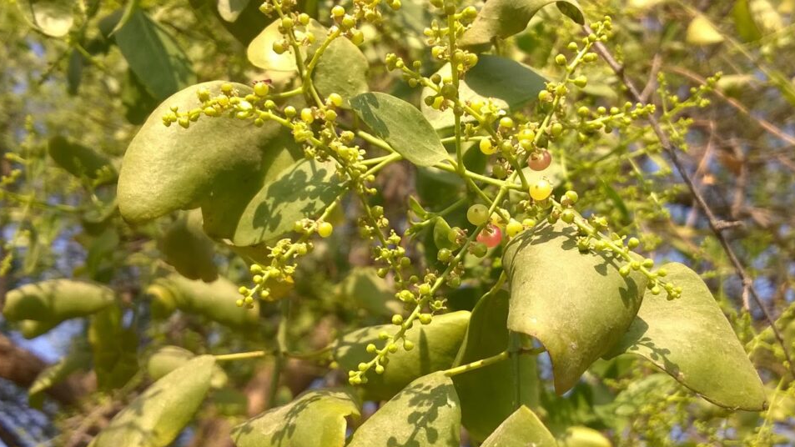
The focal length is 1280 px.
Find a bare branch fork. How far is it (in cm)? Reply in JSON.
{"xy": [697, 197], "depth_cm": 47.7}
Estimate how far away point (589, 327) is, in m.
0.325
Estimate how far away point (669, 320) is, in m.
0.362
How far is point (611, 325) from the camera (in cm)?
32.9
